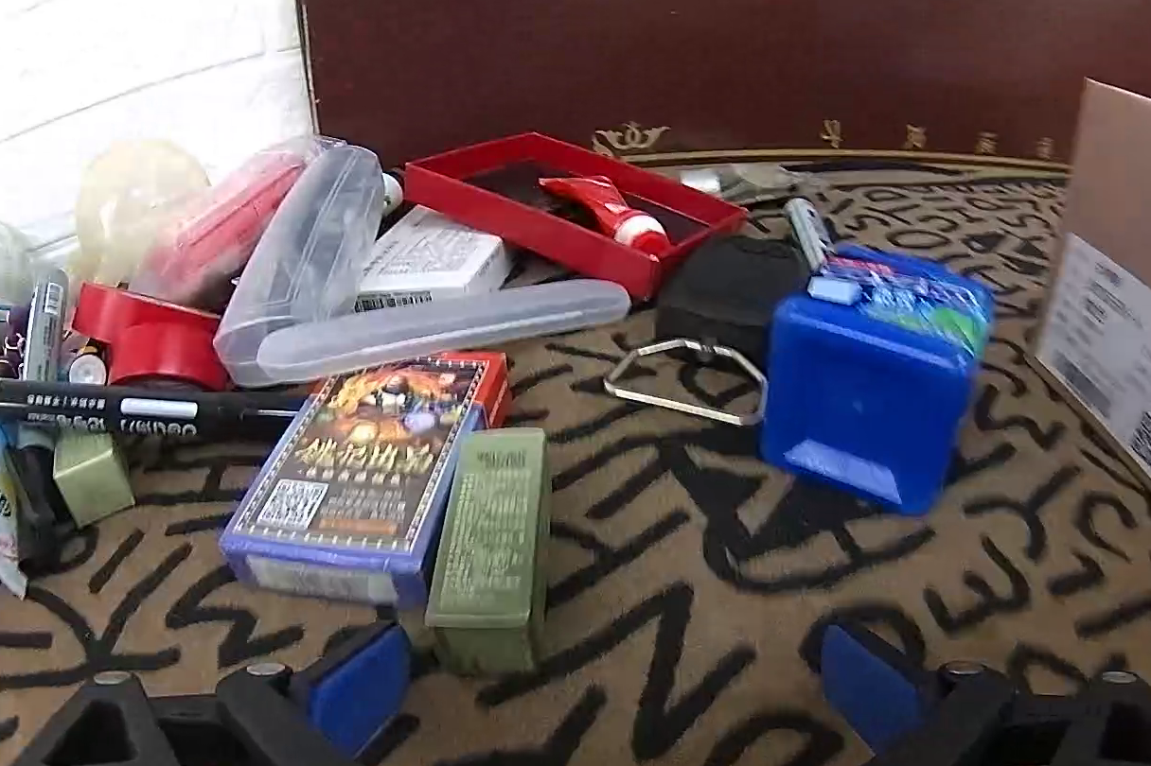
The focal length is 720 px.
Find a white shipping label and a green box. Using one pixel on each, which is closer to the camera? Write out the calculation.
White shipping label: pixel (1131, 346), depth ~ 17.8 cm
Green box: pixel (490, 554), depth ~ 15.2 cm
Compare the depths: 15.2 < 17.8
Answer: green box
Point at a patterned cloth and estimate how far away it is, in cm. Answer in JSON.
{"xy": [644, 516], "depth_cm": 18.0}
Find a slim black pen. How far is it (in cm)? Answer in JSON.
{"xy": [112, 408], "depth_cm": 17.3}
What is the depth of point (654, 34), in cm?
33.1
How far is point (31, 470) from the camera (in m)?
0.161
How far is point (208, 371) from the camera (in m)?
0.203
